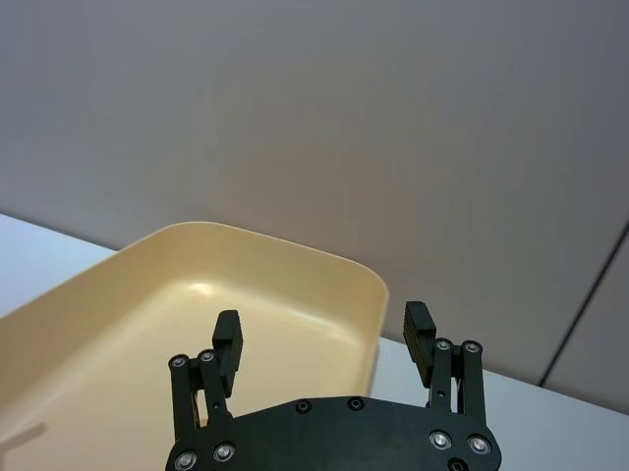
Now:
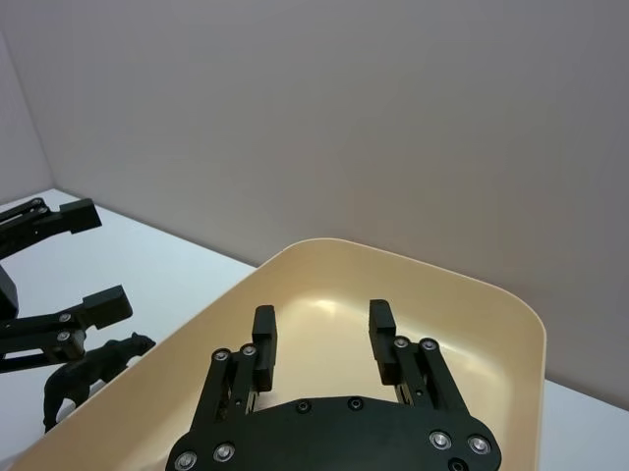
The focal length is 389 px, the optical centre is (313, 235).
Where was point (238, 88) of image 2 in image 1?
[112, 68]
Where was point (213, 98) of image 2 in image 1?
[85, 76]
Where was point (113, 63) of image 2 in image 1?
out of view
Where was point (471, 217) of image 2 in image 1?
[330, 199]
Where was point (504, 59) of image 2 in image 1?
[351, 60]
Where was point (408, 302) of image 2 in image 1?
[279, 282]
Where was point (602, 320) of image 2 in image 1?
[433, 286]
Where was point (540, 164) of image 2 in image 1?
[381, 151]
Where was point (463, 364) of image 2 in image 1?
[326, 333]
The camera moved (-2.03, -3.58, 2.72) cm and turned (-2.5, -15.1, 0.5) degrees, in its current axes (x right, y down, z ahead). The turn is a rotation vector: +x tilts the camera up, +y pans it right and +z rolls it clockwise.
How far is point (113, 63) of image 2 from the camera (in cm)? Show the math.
Match in image 1: out of view, so can't triangulate
Depth by eye: about 46.4 cm
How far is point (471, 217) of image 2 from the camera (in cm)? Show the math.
Match in image 1: (330, 199)
Lens distortion: small
With the camera's turn undone = (330, 199) rotated by (2.5, 15.1, -0.5) degrees = (436, 179)
Shift in y = 179 - 217 = -38 px
Pixels from centre = 179 - 235 = -56 px
Depth = (focal length * move down - pixels from centre * move ahead) / shift = (389 * (-3.58) - (-56) * 2.72) / (-38) = (-1392.62 - (-152.32)) / (-38) = -1240.3 / (-38) = 32.6 cm
